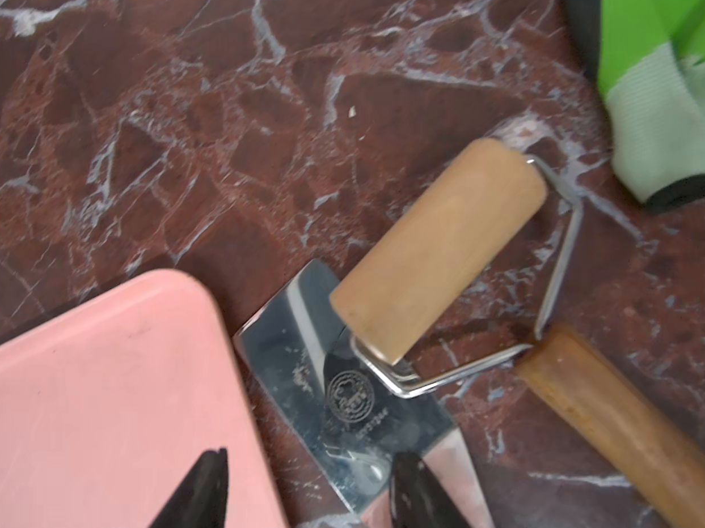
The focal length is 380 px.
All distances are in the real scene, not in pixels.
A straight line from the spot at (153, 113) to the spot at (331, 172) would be 12.3 centimetres long.
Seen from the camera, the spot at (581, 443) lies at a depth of 18.0 centimetres.
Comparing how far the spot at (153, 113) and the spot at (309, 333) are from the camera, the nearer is the spot at (309, 333).
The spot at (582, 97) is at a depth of 20.0 centimetres.
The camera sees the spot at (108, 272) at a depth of 21.5 centimetres.
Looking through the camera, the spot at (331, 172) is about 20.9 centimetres away.
